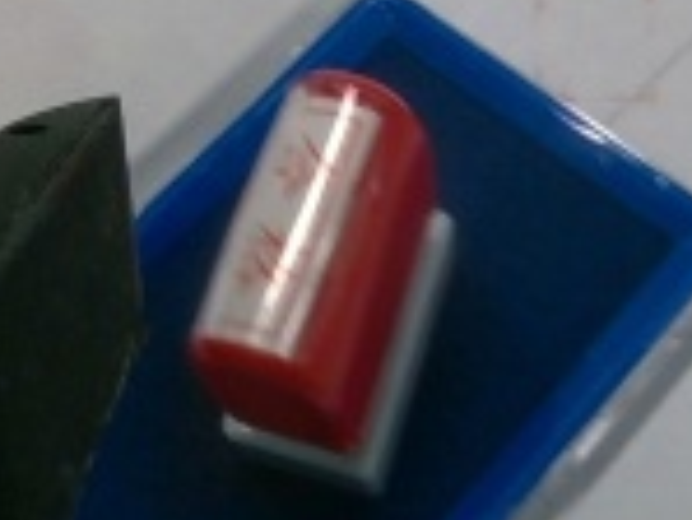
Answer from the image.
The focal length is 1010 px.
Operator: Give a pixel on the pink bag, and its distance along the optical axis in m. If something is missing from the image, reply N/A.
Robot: N/A
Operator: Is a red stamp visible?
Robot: yep
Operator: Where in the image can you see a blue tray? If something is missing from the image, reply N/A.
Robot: [615, 206]
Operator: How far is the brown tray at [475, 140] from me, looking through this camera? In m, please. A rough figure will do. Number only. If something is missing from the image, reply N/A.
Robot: N/A
